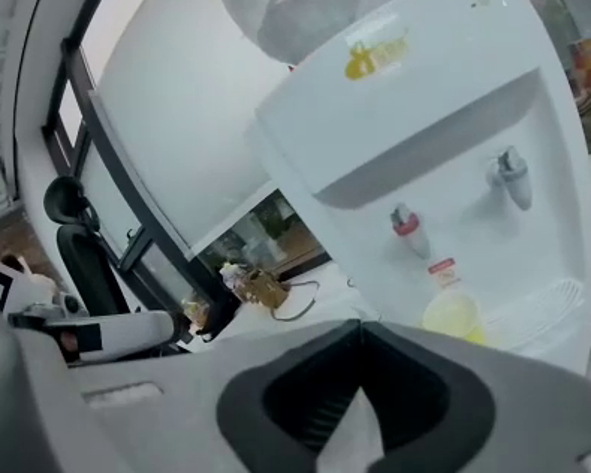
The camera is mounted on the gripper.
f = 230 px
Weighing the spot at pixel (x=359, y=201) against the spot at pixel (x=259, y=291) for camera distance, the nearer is the spot at pixel (x=359, y=201).
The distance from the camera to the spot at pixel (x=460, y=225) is 0.211 m.
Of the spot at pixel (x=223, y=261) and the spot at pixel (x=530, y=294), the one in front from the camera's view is the spot at pixel (x=530, y=294).
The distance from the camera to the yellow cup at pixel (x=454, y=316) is 0.235 m.
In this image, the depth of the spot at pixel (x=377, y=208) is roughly 0.230 m.
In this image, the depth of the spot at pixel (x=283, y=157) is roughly 0.215 m.
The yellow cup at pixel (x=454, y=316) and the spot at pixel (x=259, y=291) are 0.876 m apart.
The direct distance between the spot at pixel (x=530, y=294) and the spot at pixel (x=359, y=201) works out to 0.272 m.
